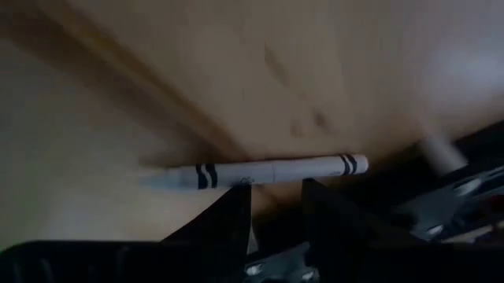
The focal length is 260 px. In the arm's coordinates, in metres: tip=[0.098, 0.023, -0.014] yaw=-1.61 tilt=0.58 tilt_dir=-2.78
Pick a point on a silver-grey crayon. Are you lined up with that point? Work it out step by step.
Silver-grey crayon: at (268, 170)
Going straight down, the gripper lands at: (278, 182)
Error right in the image ~ -0.007 m
Error up in the image ~ 0.016 m
Image right, in the arm's axes = (cos(yaw), sin(yaw)) = (cos(-1.61), sin(-1.61)) = (-0.039, -0.999)
Image up, in the arm's axes = (-sin(yaw), cos(yaw)) = (0.999, -0.039)
Move = error right * image right + error up * image up = -0.007 * (-0.039, -0.999) + 0.016 * (0.999, -0.039) = (0.016, 0.006) m
Target = tip + move = (0.098, 0.023) + (0.016, 0.006) = (0.114, 0.029) m
Length of the move = sqrt(0.016**2 + 0.006**2) = 0.017 m
Lined up (within 0.02 m)? 0.017 < 0.02, so yes
